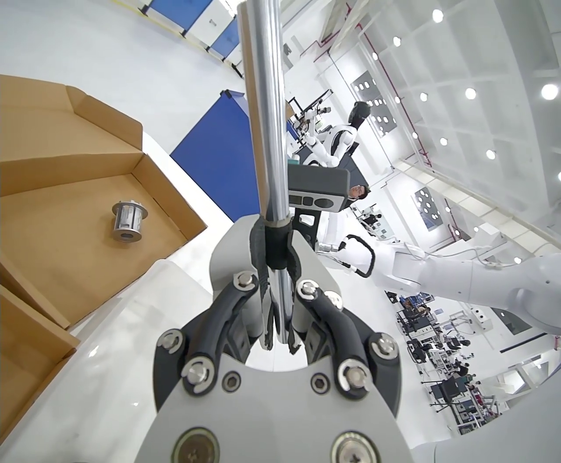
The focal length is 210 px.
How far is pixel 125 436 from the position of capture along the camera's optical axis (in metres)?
0.23

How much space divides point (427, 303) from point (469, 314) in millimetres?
1102

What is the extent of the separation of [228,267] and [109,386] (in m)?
0.30

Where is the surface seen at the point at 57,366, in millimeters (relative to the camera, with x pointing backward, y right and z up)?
(-204, -233, -139)

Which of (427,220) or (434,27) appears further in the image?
(427,220)

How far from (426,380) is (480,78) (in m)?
6.42

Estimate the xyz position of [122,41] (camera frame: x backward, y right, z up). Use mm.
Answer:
(-1977, -1564, 2020)

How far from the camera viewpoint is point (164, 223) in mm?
473

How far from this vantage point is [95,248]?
1.074 ft

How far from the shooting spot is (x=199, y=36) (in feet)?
13.08

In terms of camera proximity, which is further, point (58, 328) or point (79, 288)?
point (79, 288)

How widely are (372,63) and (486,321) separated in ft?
25.64

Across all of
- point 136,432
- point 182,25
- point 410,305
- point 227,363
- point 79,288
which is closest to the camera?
point 227,363

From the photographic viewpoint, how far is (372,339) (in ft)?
0.24

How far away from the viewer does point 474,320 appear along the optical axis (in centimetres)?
522.2

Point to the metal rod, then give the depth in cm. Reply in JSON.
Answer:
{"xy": [264, 110], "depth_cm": 8.7}

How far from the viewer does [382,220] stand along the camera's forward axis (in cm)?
643.0

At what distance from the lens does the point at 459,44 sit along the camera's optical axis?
3471 millimetres
